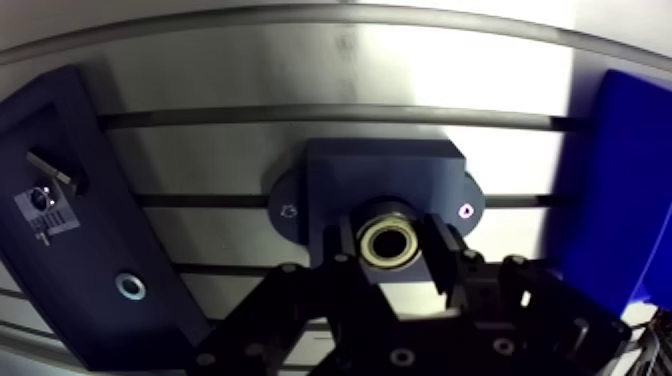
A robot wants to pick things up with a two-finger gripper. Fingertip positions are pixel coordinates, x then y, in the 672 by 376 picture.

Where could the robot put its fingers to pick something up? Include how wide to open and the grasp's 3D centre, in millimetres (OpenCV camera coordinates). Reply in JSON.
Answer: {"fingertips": [[29, 189], [64, 192]], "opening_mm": 31, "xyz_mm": [-175, -1, 199]}

